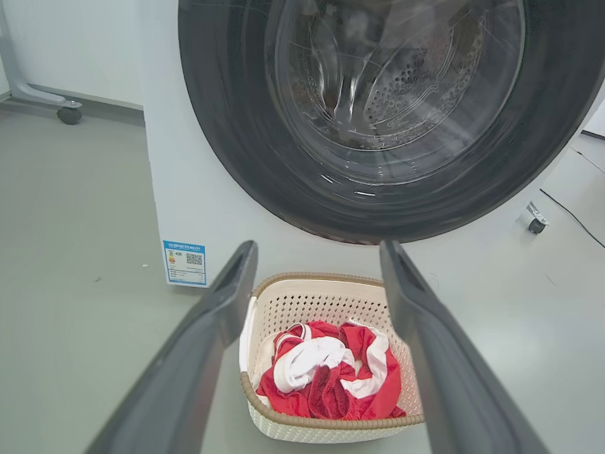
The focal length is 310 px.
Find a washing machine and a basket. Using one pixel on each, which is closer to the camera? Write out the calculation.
Washing machine: at (362, 122), depth ≈ 47.3 cm
Basket: at (300, 297), depth ≈ 55.4 cm
Depths: 47.3 < 55.4
Closer to the camera: washing machine
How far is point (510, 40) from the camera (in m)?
0.374
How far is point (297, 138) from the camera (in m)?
0.445
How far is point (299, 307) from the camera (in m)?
0.563
